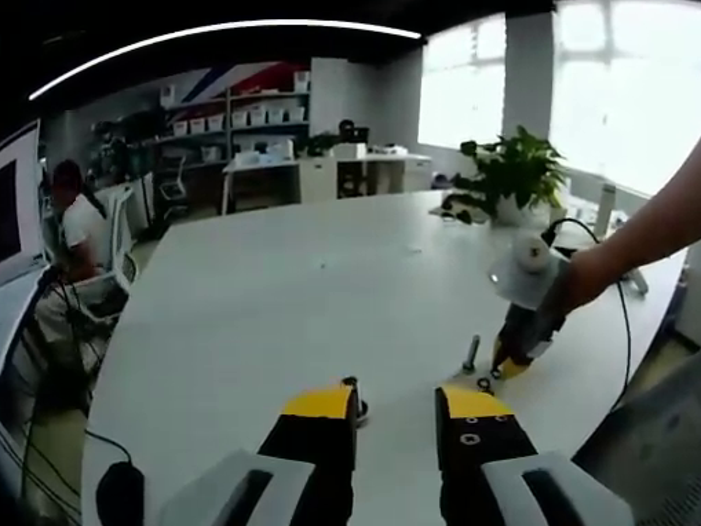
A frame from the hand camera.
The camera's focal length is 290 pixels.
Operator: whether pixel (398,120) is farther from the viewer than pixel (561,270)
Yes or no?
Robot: yes
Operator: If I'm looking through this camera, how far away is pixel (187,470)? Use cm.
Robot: 23 centimeters
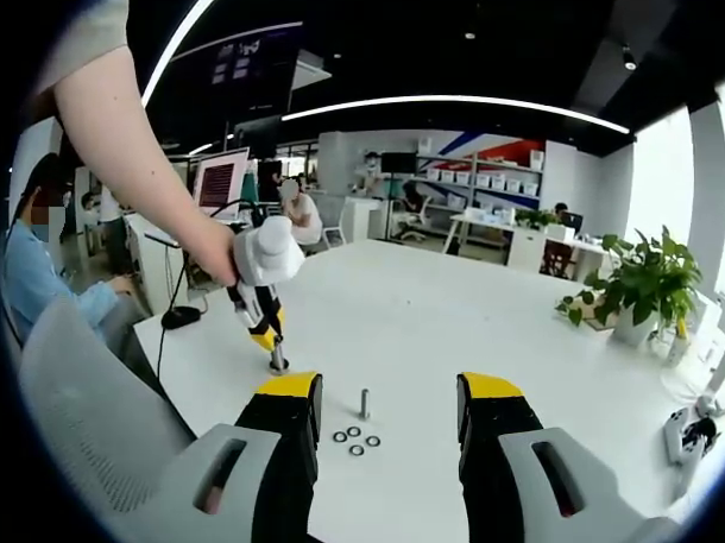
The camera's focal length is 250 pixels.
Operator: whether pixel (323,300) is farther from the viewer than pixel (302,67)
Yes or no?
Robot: no
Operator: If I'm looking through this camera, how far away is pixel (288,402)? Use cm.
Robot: 8 centimeters
